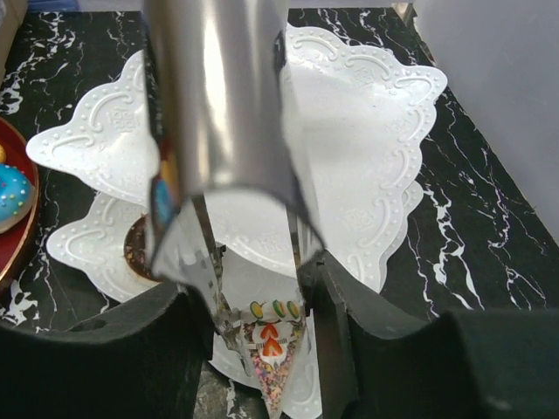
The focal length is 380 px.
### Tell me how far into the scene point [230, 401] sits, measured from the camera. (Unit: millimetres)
Close to 269 mm.

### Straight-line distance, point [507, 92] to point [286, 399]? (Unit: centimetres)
Just about 43.7 cm.

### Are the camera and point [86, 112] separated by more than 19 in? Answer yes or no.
No

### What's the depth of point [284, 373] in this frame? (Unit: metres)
0.246 m.

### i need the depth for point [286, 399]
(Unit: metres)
I'd estimate 0.255 m.

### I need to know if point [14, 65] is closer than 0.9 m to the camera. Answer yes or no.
Yes

